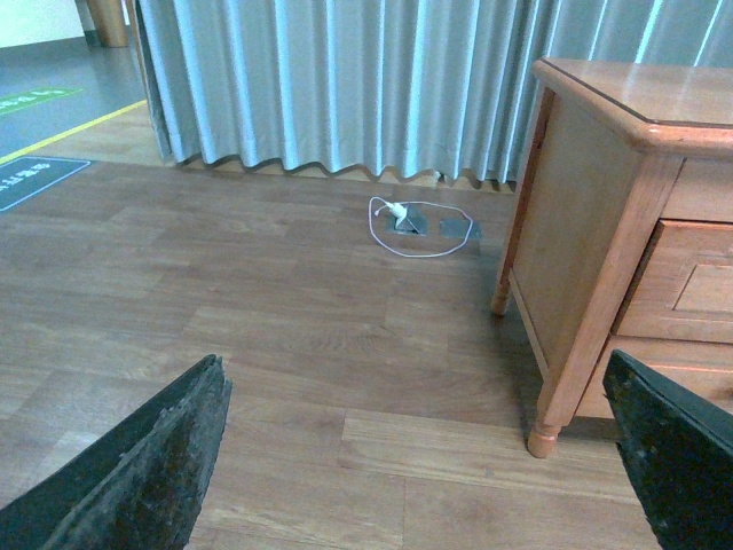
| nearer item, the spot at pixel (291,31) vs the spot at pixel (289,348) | the spot at pixel (289,348) |
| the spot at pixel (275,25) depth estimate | 132 centimetres |
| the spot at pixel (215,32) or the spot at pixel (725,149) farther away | the spot at pixel (215,32) |
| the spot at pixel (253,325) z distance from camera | 96 centimetres |
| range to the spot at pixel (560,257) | 64 centimetres |
